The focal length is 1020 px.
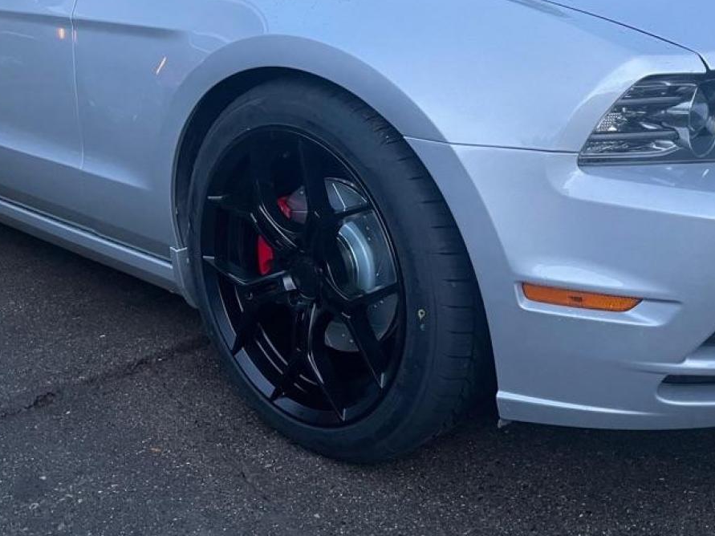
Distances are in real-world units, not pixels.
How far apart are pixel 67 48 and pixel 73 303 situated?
3.36ft

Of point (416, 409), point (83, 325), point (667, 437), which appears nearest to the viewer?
point (416, 409)

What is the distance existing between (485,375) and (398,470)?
1.27 feet

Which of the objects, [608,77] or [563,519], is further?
[563,519]

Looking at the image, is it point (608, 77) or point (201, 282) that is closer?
point (608, 77)

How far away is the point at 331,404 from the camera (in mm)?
2331

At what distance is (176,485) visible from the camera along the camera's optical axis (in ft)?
7.58

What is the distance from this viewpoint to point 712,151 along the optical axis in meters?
1.84

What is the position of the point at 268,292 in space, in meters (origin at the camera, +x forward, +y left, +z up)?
(2.39, 0.21, -0.06)

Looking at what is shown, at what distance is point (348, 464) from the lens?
2.37 metres

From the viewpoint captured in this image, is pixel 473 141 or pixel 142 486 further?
pixel 142 486

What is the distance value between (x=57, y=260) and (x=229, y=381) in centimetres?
144

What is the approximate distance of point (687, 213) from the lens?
1739 millimetres

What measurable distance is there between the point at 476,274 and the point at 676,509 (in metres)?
0.72

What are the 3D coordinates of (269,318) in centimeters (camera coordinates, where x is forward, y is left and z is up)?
(253, 22, -12)

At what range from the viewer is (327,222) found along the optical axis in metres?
2.22

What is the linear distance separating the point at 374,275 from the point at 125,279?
172 cm

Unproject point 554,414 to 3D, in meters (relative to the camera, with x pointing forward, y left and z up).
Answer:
(1.98, -0.37, -0.28)

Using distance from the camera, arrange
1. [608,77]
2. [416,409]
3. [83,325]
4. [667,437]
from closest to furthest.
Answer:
[608,77]
[416,409]
[667,437]
[83,325]

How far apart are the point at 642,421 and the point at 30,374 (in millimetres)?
1745

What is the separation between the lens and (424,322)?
2018 millimetres

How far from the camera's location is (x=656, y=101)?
182cm

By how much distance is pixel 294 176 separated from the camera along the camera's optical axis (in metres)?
2.42
